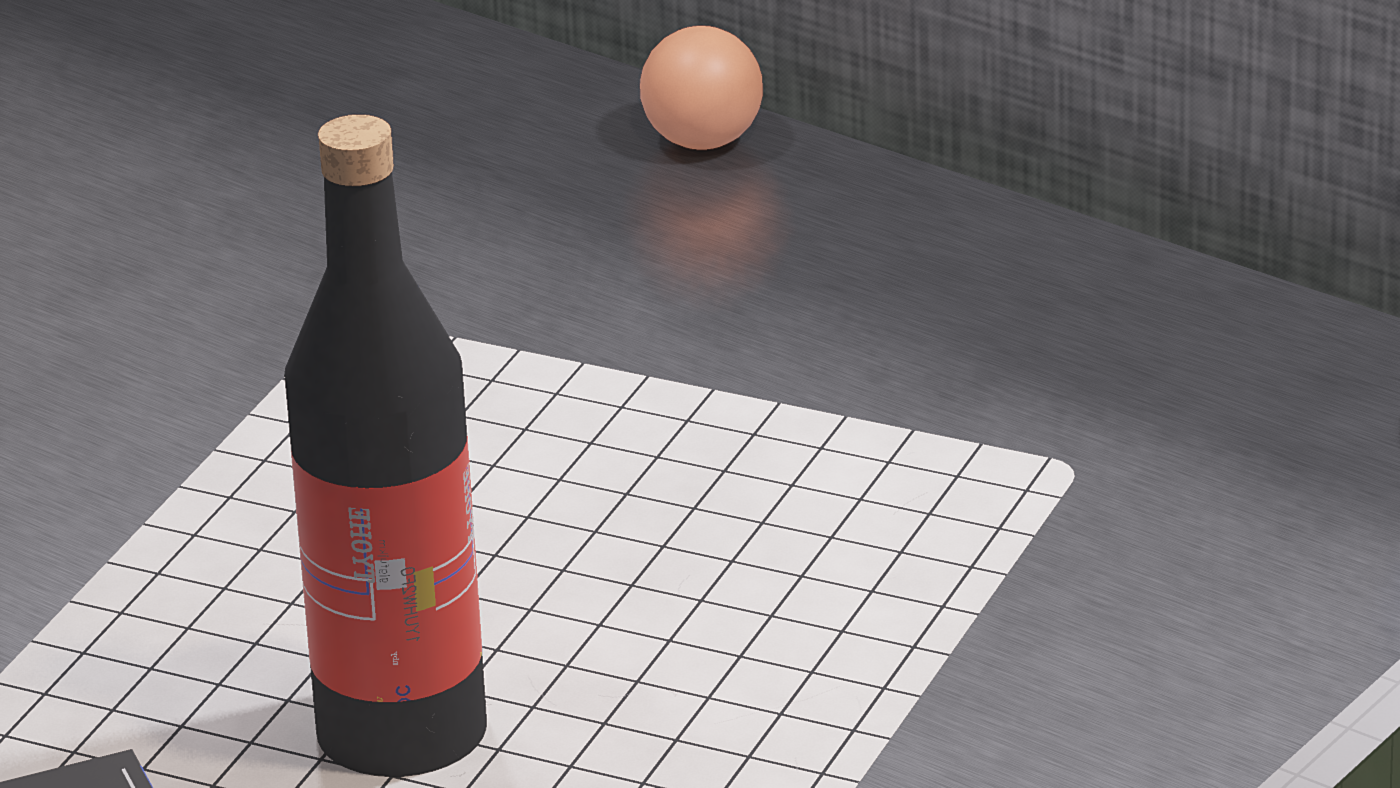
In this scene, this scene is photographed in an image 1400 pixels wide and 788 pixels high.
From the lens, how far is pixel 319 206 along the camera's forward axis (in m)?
2.83

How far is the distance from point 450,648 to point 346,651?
45mm

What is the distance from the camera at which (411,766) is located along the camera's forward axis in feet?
7.86

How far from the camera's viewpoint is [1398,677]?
1832 mm

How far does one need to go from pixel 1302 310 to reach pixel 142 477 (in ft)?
1.90

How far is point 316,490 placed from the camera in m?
2.33

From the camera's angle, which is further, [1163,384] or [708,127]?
[708,127]

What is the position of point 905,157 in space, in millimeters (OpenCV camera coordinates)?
(107, -123, 2855)

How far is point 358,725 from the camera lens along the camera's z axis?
2.39 metres

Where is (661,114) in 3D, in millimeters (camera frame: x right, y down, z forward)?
(-20, -145, 2841)

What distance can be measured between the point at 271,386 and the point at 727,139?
309mm

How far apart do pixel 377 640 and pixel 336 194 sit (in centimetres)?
20.8

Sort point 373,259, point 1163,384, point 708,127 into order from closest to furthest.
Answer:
point 373,259
point 1163,384
point 708,127

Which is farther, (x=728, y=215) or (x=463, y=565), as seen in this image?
(x=728, y=215)

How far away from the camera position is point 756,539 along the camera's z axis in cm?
254.8

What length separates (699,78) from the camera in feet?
9.28

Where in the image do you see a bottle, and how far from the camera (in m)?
(382,488), 2.318 m

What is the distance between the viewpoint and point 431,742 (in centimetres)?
239.1
